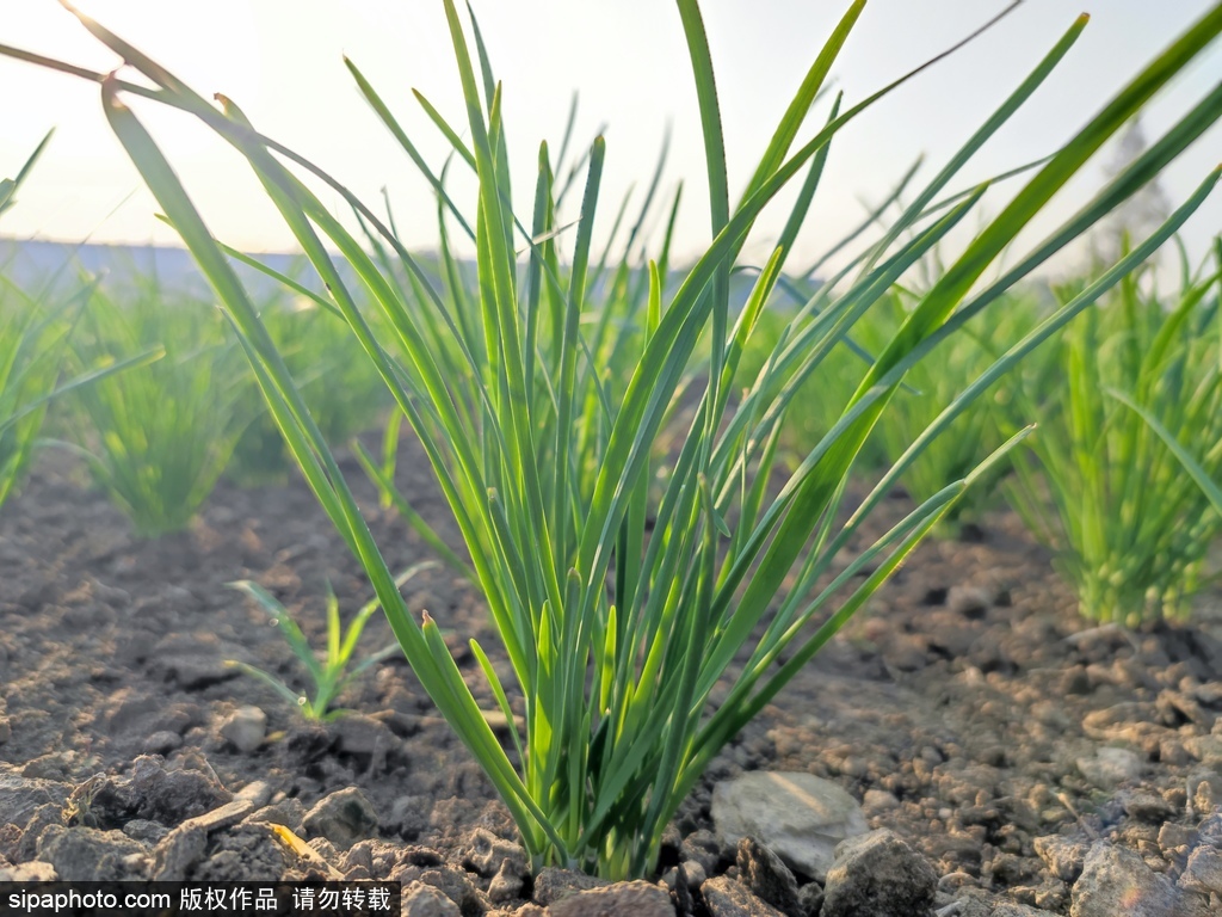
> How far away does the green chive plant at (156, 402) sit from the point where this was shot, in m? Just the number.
0.966
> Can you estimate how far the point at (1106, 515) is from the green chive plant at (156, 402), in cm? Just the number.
77.0
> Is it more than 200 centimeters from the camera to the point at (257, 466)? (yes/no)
no
